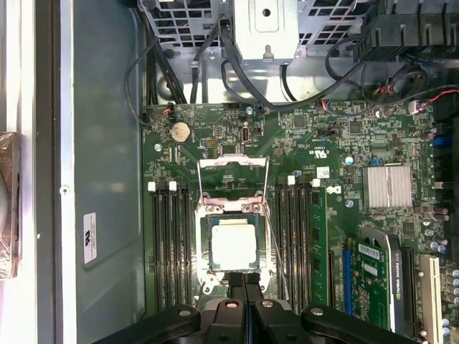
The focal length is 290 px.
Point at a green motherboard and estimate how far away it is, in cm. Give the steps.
Location: (319, 152)
Opposite edges: (143, 216), (432, 216)
Size in pixels = 432 - 143 = 289 px
Physical size ≈ 29.6 cm
Distance = focal length · physical size / size in pixels = 290 · 29.6 / 289 = 29.7 cm
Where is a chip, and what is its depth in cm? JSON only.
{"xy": [298, 120], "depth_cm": 29.3}
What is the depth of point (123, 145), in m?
0.242
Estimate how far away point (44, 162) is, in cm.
14.0
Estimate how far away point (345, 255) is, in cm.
28.3
